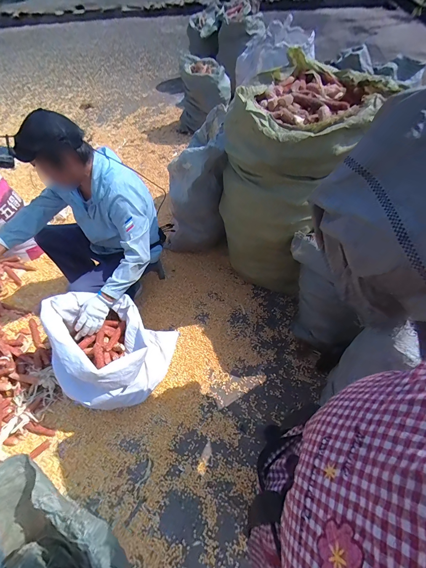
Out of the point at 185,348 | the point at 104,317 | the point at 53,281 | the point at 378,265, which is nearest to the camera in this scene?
the point at 378,265

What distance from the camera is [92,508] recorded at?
1.10 m

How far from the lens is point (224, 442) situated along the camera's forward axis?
1.21 m

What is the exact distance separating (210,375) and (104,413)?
21.13 inches

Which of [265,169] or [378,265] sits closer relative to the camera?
[378,265]

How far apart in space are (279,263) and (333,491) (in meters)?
1.23

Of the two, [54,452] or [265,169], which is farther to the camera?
[54,452]

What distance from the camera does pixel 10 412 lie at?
1272mm

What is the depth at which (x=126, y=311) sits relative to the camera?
3.868 ft

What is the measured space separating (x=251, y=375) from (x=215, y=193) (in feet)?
3.09

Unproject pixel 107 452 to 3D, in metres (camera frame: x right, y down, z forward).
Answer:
(-0.469, 0.751, 1.208)

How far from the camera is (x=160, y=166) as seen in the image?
2498 mm

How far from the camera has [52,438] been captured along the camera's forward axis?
1.25 m

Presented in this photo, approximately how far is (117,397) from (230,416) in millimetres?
526

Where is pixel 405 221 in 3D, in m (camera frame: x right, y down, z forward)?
(0.248, -0.081, 0.349)

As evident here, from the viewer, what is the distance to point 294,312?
154.8cm

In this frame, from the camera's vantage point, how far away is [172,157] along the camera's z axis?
8.501 feet

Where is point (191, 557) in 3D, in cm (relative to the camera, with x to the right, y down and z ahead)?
(-8.1, 101.9, 100.7)

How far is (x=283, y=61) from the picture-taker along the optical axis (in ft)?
4.50

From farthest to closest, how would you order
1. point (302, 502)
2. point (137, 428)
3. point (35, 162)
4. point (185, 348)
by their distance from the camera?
point (185, 348), point (137, 428), point (35, 162), point (302, 502)

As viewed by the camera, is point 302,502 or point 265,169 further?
point 265,169

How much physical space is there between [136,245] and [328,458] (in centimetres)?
102.5

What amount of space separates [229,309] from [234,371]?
358 mm
